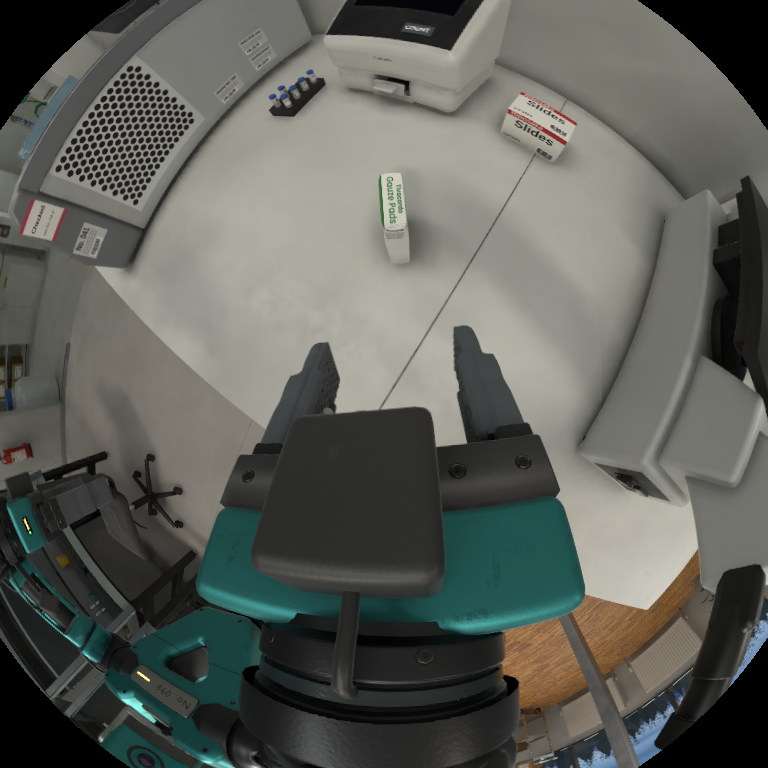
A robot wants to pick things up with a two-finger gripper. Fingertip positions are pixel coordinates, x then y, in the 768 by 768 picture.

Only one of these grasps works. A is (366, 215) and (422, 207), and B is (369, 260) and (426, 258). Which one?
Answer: A

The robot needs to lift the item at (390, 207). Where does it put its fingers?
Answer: [[372, 216], [416, 212]]

